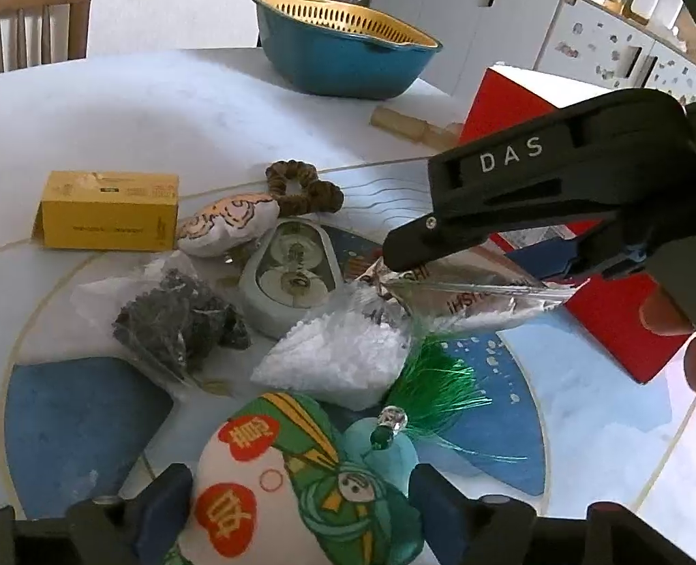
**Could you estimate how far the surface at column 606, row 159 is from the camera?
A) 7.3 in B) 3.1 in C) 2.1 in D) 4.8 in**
D

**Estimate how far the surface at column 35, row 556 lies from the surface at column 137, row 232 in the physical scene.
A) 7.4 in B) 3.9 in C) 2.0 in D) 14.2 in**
A

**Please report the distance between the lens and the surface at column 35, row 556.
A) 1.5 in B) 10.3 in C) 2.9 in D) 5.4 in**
C

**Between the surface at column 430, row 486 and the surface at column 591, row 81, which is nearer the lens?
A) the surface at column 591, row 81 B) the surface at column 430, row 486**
B

